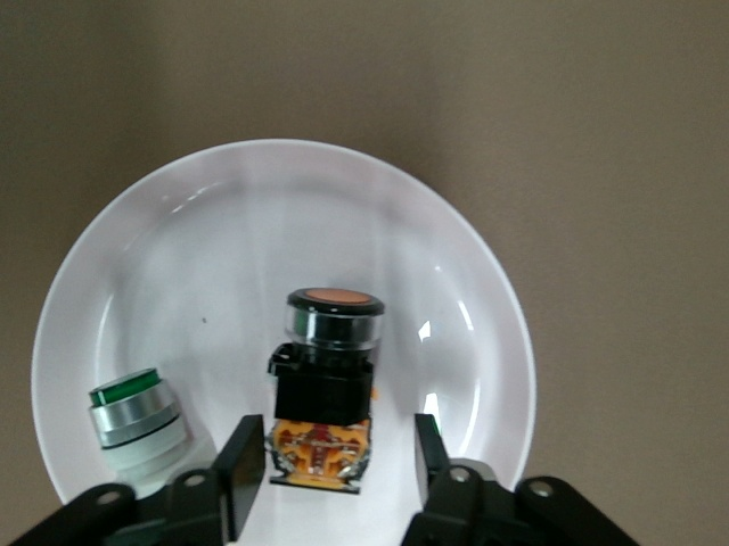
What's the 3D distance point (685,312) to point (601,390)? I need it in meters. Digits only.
0.045
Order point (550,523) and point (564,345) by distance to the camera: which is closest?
point (550,523)
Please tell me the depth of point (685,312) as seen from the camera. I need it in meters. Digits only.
0.172
